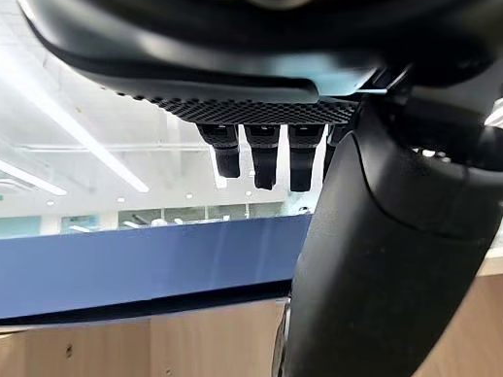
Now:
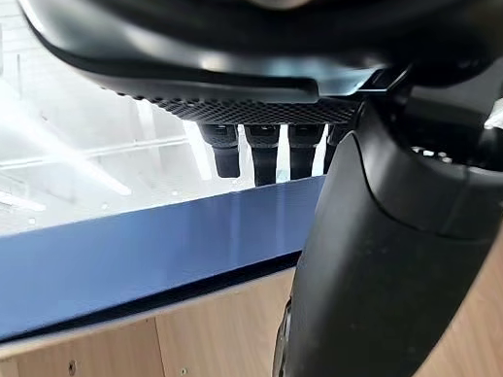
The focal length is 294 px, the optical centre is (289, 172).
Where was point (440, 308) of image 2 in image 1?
on the gripper
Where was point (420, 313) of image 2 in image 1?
on the gripper
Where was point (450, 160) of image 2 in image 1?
on the gripper
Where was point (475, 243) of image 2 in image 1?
on the gripper
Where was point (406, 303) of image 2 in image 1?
on the gripper
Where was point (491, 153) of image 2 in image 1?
on the gripper
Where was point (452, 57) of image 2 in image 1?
on the gripper
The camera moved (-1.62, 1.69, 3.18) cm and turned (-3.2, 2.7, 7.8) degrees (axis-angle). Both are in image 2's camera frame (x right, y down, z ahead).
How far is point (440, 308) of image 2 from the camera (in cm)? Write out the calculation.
In image 1: it moves with the camera, so can't triangulate
Depth: about 6.2 cm
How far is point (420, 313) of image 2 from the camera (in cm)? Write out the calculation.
In image 1: it moves with the camera, so can't triangulate
Depth: about 6.3 cm
